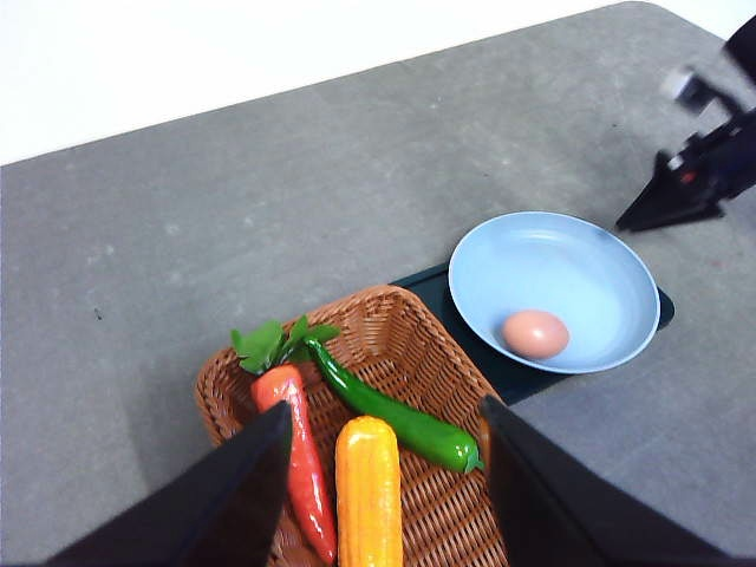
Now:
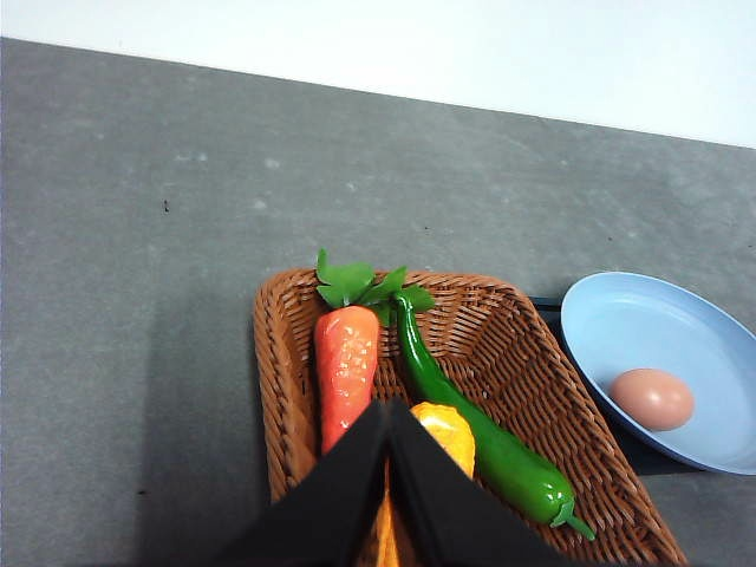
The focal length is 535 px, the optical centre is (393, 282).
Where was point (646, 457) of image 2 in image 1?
[543, 376]
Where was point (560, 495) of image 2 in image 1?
[466, 449]
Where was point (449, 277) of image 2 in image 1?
[346, 300]
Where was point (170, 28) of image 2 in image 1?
[28, 128]
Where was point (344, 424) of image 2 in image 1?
[296, 463]
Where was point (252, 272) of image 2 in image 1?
[191, 346]
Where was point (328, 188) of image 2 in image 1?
[229, 232]
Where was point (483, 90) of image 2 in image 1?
[339, 58]
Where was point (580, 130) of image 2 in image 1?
[443, 58]
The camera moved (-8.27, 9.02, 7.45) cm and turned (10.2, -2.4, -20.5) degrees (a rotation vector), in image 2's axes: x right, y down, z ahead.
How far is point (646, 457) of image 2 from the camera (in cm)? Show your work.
Same point in image 1: (543, 376)
Lens distortion: small
With the camera's turn undone = (543, 376) rotated by (-10.2, 2.4, 20.5) degrees = (513, 534)
Parallax in x = 513 − 646 = -133 px
Pixels from centre = 513 − 393 = 120 px
Depth = (focal length × move right − pixels from centre × move ahead) / parallax = (535 × (-8.27) − 120 × 7.45) / (-133) = (-4424.45 − 894) / (-133) = -5318.45 / (-133) = 40.0 cm
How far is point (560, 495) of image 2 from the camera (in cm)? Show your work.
Same point in image 1: (466, 449)
Lens distortion: small
With the camera's turn undone = (466, 449) rotated by (-10.2, 2.4, 20.5) degrees = (409, 581)
Parallax in x = 409 − 560 = -151 px
Pixels from centre = 409 − 393 = 16 px
Depth = (focal length × move right − pixels from centre × move ahead) / parallax = (535 × (-8.27) − 16 × 7.45) / (-151) = (-4424.45 − 119.2) / (-151) = -4543.65 / (-151) = 30.1 cm
